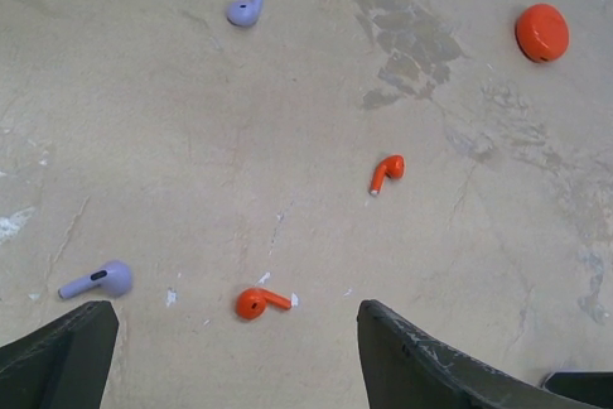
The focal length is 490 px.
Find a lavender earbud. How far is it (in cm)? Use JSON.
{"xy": [114, 277], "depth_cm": 22.8}
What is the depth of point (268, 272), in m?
0.276
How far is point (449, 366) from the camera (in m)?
0.094
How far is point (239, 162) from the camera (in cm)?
28.1
